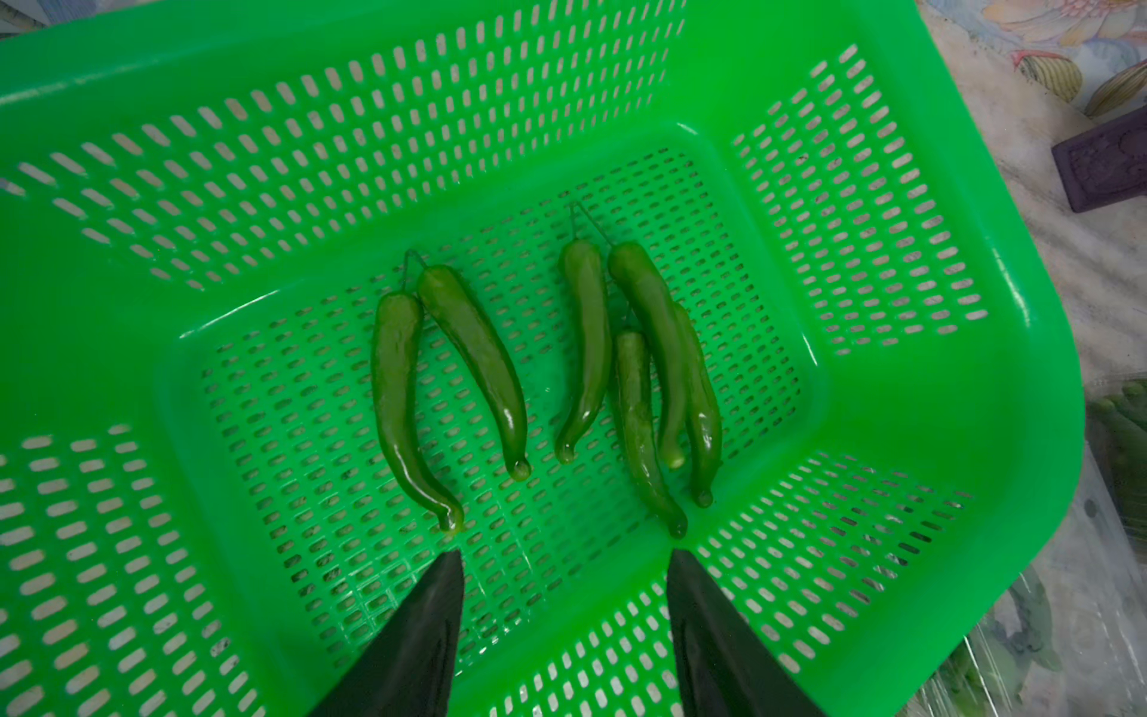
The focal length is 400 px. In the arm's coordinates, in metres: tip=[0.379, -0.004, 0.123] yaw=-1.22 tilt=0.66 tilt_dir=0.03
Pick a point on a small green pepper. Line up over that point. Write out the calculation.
Small green pepper: pixel (400, 312)
Spot straight below the gripper: (518, 493)
Error right in the picture ≈ -0.055 m
Error up in the picture ≈ 0.078 m
Picture right, in the arm's axes = (cos(yaw), sin(yaw)) = (cos(-1.22), sin(-1.22)) = (0.344, -0.939)
Picture up, in the arm's axes = (-sin(yaw), cos(yaw)) = (0.939, 0.344)
Move = error right × picture right + error up × picture up = -0.055 × (0.344, -0.939) + 0.078 × (0.939, 0.344) = (0.054, 0.078) m
Goal = tip + move = (0.379, -0.004) + (0.054, 0.078) = (0.433, 0.074) m
Distance to move = √(0.054² + 0.078²) = 0.095 m
Already lined up (within 0.02 m)? 0.095 ≥ 0.02, so no
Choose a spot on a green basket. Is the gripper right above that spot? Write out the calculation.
Green basket: pixel (236, 150)
Spot straight below the gripper: (518, 493)
Error right in the picture ≈ -0.099 m
Error up in the picture ≈ 0.115 m
Picture right, in the arm's axes = (cos(yaw), sin(yaw)) = (cos(-1.22), sin(-1.22)) = (0.344, -0.939)
Picture up, in the arm's axes = (-sin(yaw), cos(yaw)) = (0.939, 0.344)
Move = error right × picture right + error up × picture up = -0.099 × (0.344, -0.939) + 0.115 × (0.939, 0.344) = (0.074, 0.133) m
Goal = tip + move = (0.379, -0.004) + (0.074, 0.133) = (0.453, 0.129) m
Distance to move = √(0.074² + 0.133²) = 0.152 m
Lined up (within 0.02 m)? 0.152 ≥ 0.02, so no
